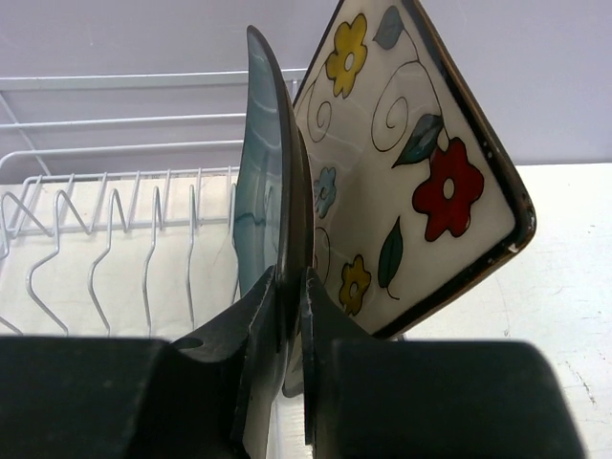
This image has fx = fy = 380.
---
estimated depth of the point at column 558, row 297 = 0.33m
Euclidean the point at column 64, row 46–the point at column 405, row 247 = 0.29m
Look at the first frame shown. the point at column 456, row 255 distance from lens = 0.13m
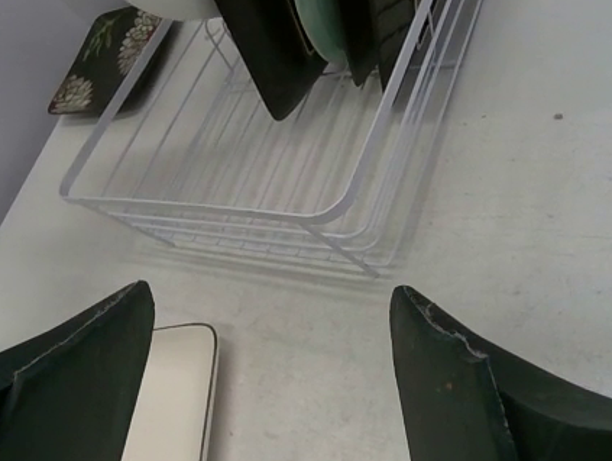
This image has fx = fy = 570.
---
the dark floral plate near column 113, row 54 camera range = 0.83m
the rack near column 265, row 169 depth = 0.55m
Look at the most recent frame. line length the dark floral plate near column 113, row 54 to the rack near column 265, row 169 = 0.42m
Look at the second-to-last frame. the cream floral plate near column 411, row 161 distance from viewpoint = 0.17m
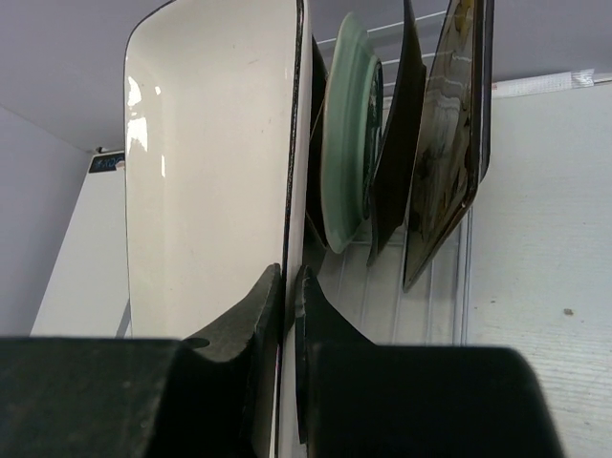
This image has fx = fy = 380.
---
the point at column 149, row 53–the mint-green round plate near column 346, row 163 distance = 0.14m
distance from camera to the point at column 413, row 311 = 0.35m
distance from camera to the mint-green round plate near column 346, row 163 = 0.26m
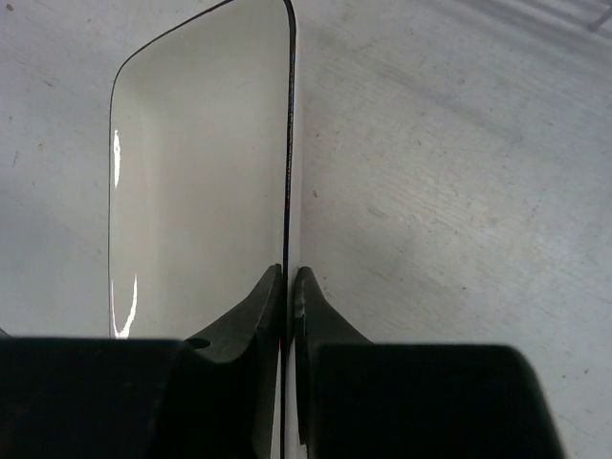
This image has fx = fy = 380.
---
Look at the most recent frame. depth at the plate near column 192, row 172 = 0.23m
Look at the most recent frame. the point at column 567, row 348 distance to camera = 0.19m
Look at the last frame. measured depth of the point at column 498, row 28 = 0.20m
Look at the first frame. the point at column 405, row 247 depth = 0.16m
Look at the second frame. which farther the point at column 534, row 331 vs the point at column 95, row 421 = the point at column 534, row 331
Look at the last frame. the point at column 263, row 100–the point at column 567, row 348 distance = 0.21m
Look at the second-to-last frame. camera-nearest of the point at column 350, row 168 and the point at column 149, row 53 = the point at column 149, row 53
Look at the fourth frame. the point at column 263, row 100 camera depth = 0.21m
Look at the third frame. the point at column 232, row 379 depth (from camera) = 0.05m
